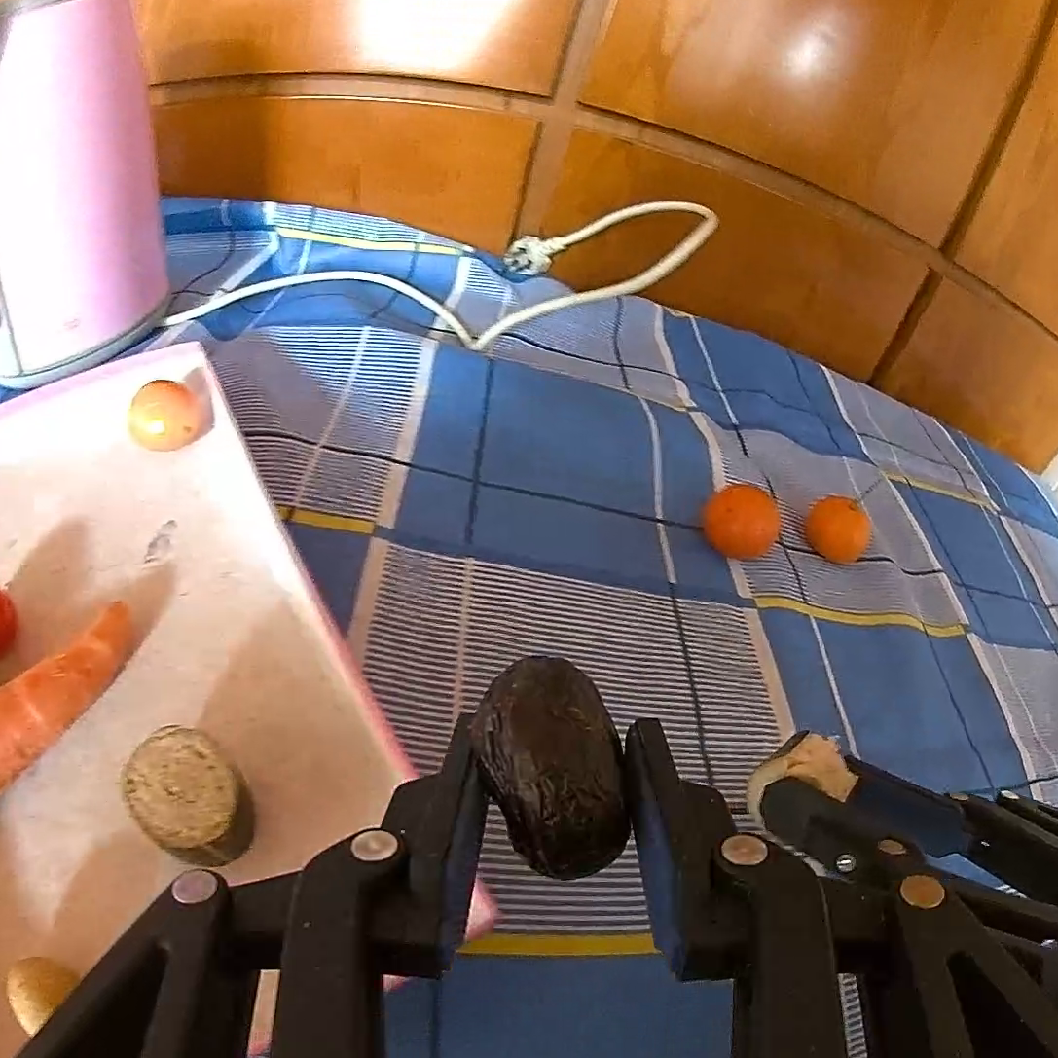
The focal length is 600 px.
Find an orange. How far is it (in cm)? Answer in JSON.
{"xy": [742, 519], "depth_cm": 27.7}
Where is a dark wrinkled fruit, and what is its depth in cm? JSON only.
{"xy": [547, 743], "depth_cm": 10.0}
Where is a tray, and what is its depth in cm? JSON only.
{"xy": [190, 585], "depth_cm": 19.4}
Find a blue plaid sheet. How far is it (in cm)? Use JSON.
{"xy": [476, 510], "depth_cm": 26.8}
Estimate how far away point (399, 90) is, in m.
0.328
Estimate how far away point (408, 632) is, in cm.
21.3
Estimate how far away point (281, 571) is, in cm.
19.9
